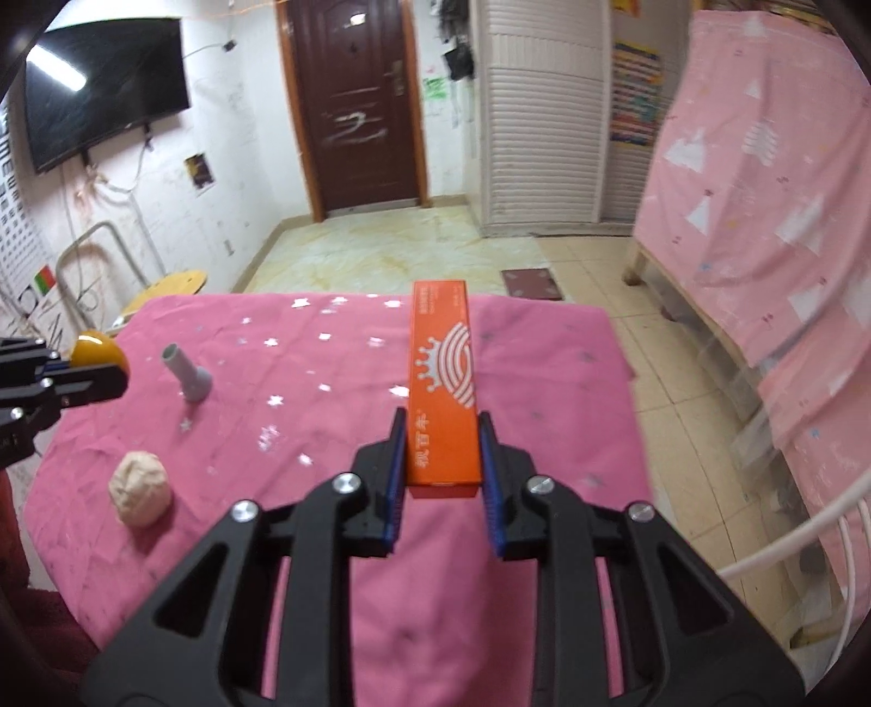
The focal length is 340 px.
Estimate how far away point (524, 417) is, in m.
0.202
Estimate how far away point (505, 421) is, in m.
0.201
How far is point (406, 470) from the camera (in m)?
0.096
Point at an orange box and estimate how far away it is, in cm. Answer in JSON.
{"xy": [442, 416], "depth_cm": 10.8}
